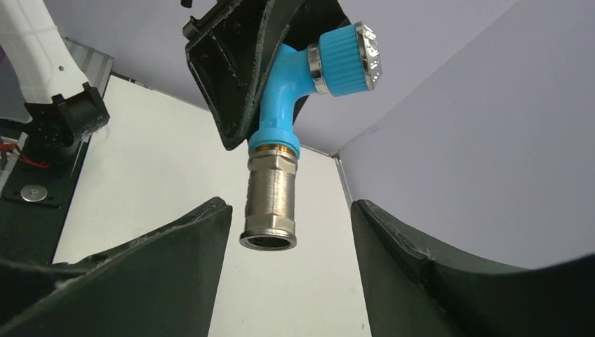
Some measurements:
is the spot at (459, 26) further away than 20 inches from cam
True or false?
true
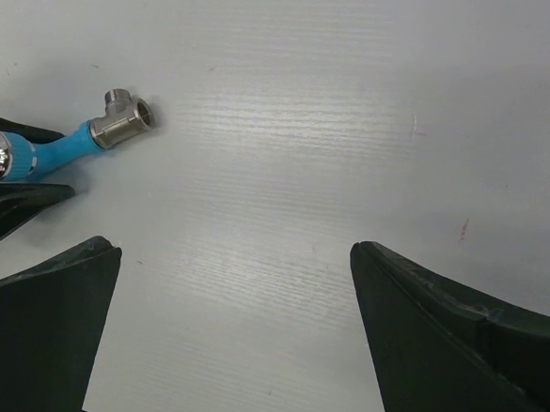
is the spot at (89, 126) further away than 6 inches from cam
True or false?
true
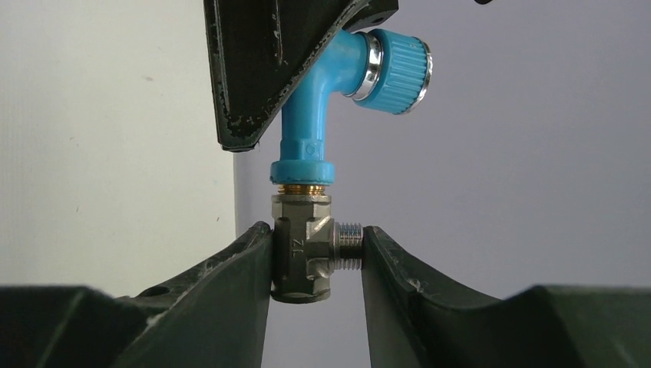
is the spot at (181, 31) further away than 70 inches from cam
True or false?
false
